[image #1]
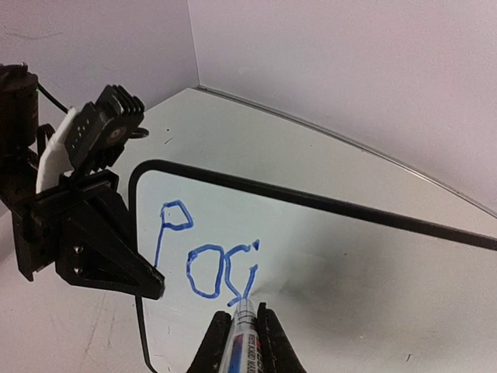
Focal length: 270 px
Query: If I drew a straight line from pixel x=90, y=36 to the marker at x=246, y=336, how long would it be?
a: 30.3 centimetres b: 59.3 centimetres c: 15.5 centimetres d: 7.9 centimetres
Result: b
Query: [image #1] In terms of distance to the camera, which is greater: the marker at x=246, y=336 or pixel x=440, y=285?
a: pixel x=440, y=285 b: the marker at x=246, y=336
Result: a
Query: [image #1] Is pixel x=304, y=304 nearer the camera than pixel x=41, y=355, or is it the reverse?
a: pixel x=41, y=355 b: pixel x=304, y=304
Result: b
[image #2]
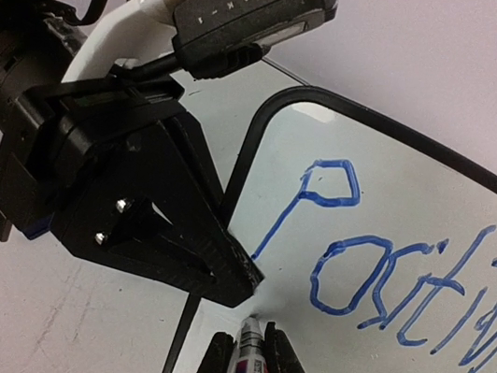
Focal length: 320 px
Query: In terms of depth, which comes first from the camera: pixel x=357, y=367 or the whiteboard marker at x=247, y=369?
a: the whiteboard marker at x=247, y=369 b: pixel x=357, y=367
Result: a
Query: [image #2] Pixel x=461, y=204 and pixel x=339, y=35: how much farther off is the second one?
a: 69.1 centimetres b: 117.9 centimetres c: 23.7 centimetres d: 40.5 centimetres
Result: d
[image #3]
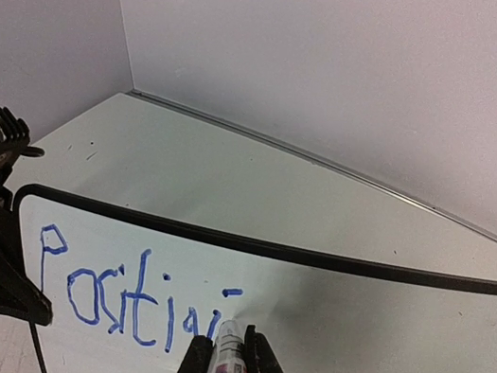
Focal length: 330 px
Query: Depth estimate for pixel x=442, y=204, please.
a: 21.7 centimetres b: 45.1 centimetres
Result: b
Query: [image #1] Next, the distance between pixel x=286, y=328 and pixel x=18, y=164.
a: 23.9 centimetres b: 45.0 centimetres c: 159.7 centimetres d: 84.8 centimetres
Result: a
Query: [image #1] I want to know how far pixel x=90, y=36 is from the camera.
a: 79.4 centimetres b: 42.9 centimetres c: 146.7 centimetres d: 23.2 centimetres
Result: b
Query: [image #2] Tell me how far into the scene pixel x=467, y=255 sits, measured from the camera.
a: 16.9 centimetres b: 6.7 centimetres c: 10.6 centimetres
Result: c
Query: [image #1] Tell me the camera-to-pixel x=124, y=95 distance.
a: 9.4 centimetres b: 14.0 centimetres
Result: b
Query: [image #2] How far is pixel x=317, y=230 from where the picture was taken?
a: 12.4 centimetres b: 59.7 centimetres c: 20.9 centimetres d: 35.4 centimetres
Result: a
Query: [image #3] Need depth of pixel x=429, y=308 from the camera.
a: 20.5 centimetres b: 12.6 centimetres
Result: b
